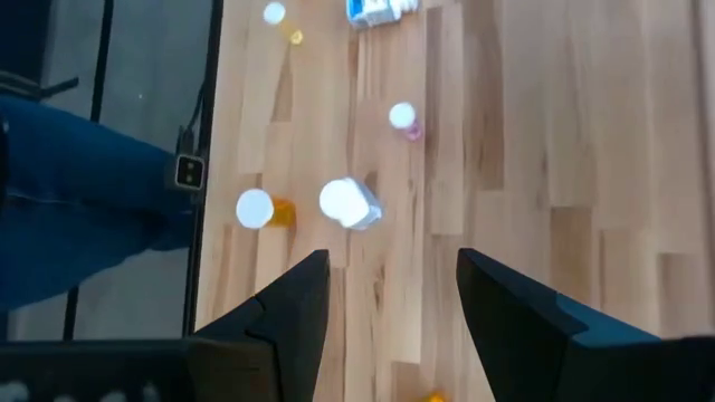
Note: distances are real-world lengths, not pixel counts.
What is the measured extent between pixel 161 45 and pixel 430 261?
182.7 centimetres

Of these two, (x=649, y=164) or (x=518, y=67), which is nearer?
(x=649, y=164)

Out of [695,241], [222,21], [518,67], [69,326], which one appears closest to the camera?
[695,241]

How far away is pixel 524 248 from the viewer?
382mm

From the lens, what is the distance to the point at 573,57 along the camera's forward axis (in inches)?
15.25

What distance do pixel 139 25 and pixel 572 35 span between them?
6.646 ft

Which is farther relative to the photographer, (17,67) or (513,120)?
(17,67)

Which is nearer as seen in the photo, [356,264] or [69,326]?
[356,264]

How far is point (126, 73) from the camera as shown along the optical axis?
1.738 m

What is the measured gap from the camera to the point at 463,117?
0.417m

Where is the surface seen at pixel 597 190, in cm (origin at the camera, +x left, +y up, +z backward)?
(-23.7, 1.0, -36.6)

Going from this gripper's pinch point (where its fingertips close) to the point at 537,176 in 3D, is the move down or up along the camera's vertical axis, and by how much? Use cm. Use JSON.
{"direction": "up", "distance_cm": 4.4}

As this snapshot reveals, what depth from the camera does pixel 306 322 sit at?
0.077 m

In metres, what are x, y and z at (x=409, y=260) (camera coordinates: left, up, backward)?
(-0.052, -0.070, -0.418)

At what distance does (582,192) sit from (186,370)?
414mm

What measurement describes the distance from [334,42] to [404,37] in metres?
0.096

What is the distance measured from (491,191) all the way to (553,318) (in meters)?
0.352

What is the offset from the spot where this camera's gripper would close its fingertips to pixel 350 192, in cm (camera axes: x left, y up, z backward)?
(2.5, 2.6, -25.0)

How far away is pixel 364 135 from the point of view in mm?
452

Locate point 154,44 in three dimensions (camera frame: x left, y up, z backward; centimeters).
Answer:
(100.0, 74.5, -170.2)

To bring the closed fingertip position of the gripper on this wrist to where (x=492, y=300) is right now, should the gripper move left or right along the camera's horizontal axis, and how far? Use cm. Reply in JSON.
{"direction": "right", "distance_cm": 1.9}

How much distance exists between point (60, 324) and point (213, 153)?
1.726m

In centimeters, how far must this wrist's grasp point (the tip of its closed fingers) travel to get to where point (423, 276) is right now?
31.4

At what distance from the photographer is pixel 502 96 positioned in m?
0.406

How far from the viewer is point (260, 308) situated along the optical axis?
0.068 m

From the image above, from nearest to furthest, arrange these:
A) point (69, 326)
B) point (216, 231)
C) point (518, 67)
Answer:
point (518, 67) < point (216, 231) < point (69, 326)

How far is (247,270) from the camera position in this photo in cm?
48.3
